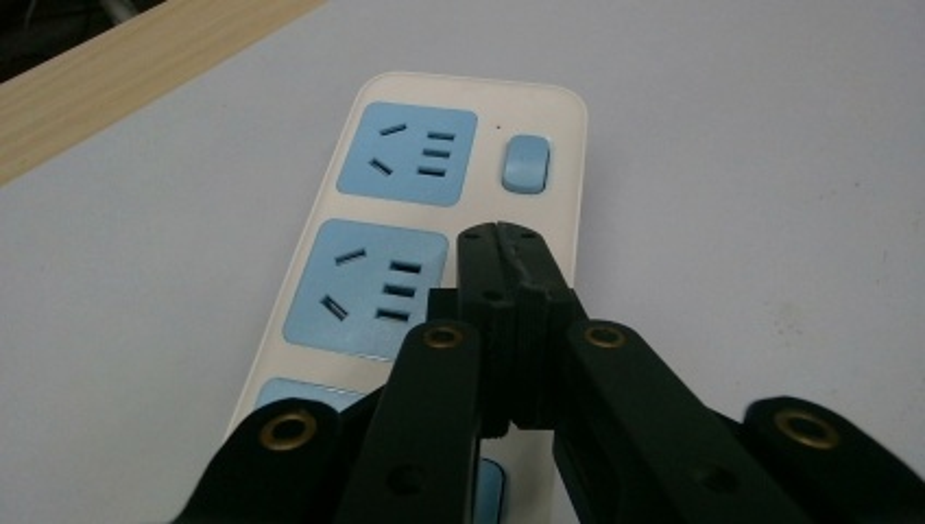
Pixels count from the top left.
### Before I do anything, I need to know how wide the small blue switch is.
roughly 1.2 cm

### the depth at the power strip?
roughly 13.1 cm

### Checking: how far is the small blue switch at pixel x=529, y=147 from the power strip at pixel x=461, y=149?
roughly 1.9 cm

